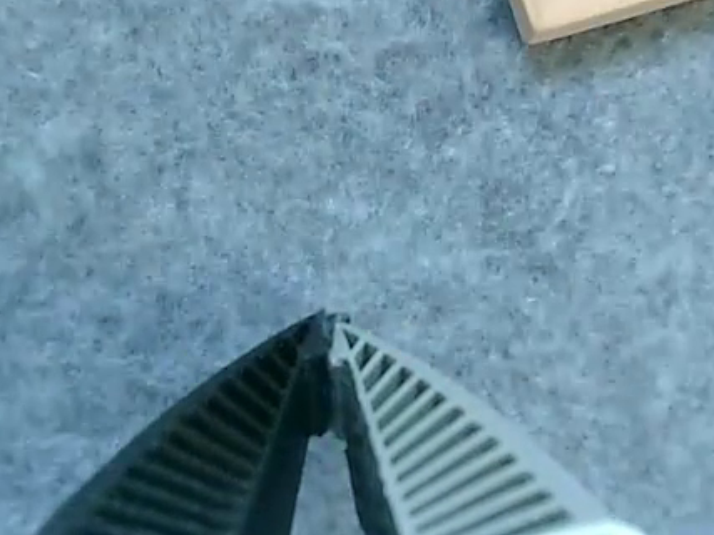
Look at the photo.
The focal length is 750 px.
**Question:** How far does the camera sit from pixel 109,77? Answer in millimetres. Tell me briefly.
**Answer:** 136mm from the camera.

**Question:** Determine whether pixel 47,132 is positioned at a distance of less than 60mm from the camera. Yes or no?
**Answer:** no

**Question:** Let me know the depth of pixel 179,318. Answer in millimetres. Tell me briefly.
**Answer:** Around 135mm.

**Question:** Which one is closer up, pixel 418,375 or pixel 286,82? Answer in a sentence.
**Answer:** Pixel 418,375 is nearer the lens.

